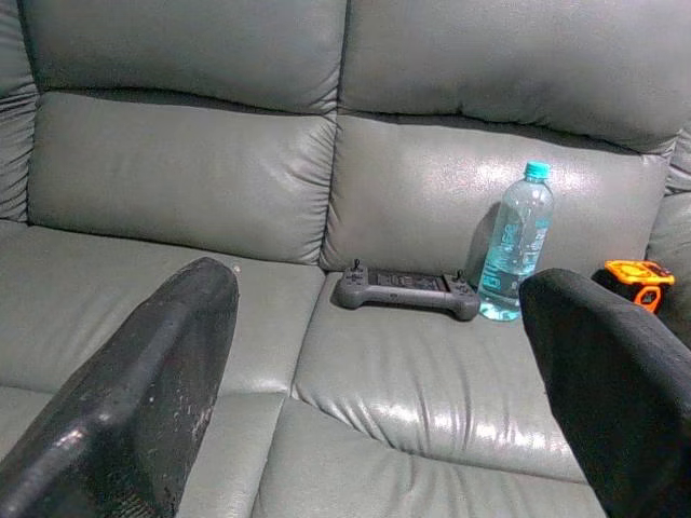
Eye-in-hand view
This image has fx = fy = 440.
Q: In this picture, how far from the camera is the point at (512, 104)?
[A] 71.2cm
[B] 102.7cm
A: A
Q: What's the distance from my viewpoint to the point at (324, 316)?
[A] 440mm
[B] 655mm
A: B
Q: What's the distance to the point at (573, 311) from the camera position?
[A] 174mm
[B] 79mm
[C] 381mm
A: B
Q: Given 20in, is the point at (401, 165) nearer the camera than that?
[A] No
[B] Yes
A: A
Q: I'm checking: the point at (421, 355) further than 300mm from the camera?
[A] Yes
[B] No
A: A
